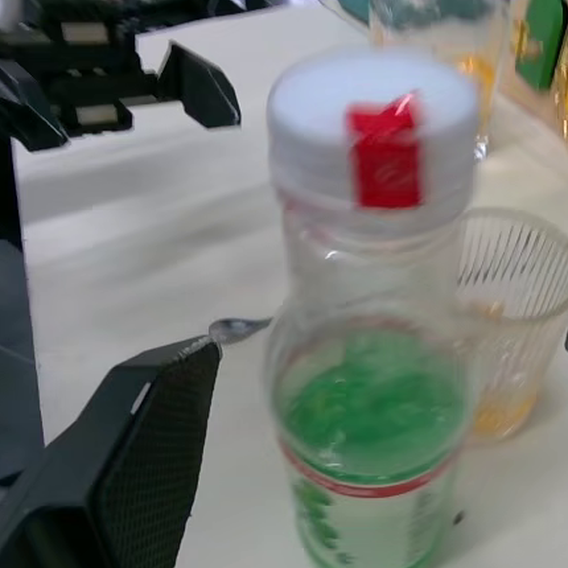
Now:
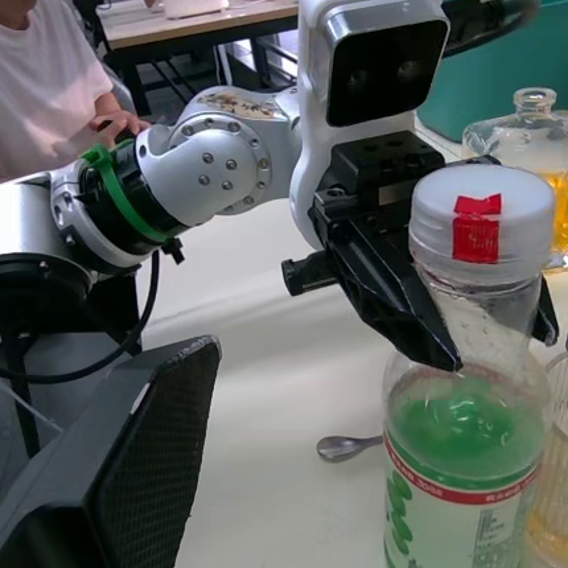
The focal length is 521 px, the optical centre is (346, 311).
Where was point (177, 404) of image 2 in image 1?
on the gripper
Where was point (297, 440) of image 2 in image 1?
[189, 324]
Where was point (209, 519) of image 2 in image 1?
hidden
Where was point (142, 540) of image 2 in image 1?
on the gripper
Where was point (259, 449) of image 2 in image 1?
[148, 334]
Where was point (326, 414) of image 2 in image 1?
[221, 297]
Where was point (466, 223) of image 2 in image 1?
moved
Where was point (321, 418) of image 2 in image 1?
[215, 301]
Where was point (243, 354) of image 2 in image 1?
[134, 241]
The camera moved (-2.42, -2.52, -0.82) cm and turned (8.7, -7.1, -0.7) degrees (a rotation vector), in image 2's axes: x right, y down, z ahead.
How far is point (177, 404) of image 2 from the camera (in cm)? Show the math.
In image 1: it moves with the camera, so can't triangulate
Estimated depth ≈ 7.8 cm
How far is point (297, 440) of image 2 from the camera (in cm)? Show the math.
In image 1: (189, 324)
Lens distortion: small
With the camera's turn undone = (189, 324) rotated by (-8.7, 7.1, 0.7) degrees = (255, 401)
Disparity in x = 255 − 297 = -42 px
Pixels from centre = 255 − 346 = -91 px
Depth = (focal length × move right − pixels from centre × move ahead) / disparity = (521 × (-2.42) − (-91) × (-0.82)) / (-42) = (-1260.82 − 74.62) / (-42) = -1335.44 / (-42) = 31.8 cm
